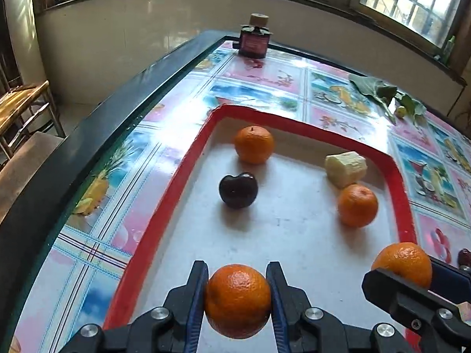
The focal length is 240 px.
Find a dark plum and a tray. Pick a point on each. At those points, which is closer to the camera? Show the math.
Dark plum: pixel (239, 190), depth ≈ 17.8 cm
Tray: pixel (162, 211), depth ≈ 15.7 cm
Comparison: 15.7 < 17.8
Closer: tray
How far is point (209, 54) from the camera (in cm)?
38.9
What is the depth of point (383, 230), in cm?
19.9
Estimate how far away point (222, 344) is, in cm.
13.3
